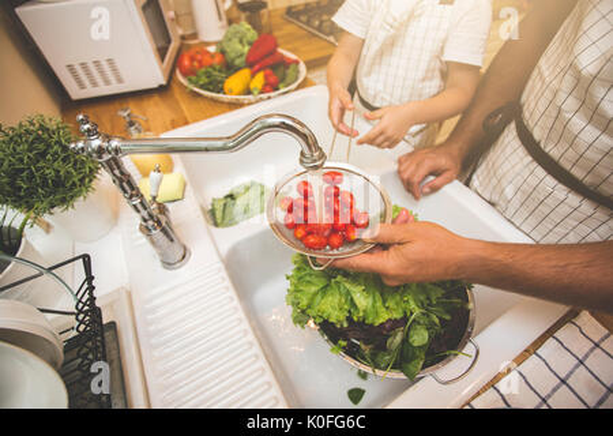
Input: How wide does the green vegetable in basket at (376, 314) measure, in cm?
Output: about 22 cm
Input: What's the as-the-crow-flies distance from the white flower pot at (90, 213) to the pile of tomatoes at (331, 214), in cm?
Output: about 33 cm
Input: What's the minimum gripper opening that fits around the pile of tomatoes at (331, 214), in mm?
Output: about 127 mm
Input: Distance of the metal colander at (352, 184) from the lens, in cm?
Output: about 53 cm
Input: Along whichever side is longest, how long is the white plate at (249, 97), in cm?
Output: about 27 cm
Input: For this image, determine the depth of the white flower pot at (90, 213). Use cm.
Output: about 46 cm
